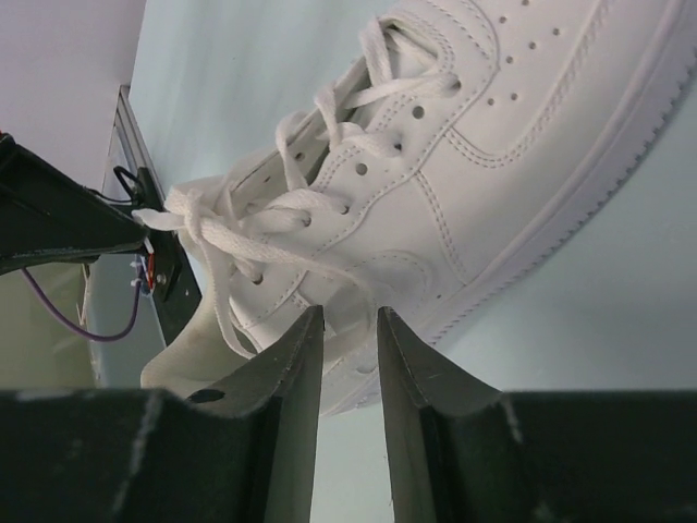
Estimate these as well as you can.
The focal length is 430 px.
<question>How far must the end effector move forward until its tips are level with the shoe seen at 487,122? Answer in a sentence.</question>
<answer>The shoe seen at 487,122 lies ahead of the gripper tips, along the gripper axis, by 3.6 centimeters.</answer>
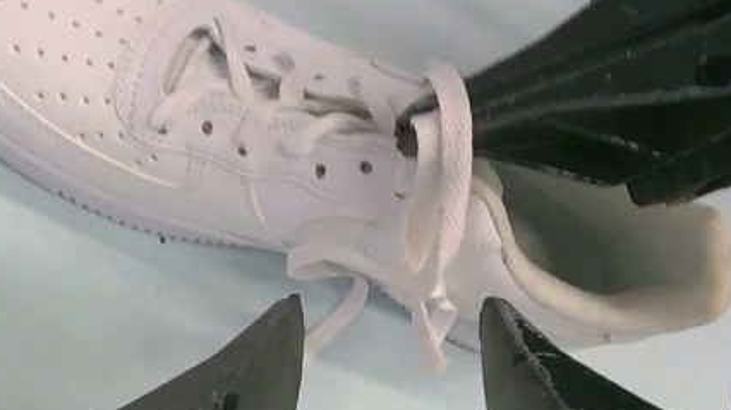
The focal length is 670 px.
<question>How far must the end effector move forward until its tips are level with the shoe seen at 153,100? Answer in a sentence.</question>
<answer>The shoe seen at 153,100 lies ahead of the gripper tips, along the gripper axis, by 8.3 centimeters.</answer>
